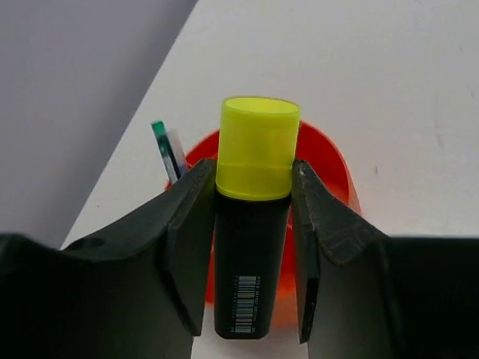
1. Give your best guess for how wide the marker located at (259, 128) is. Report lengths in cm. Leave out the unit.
2.4
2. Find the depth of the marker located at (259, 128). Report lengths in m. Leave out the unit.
0.127
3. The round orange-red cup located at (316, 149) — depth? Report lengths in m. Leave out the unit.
0.319
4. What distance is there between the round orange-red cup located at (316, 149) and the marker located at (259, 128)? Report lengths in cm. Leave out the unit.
19.8
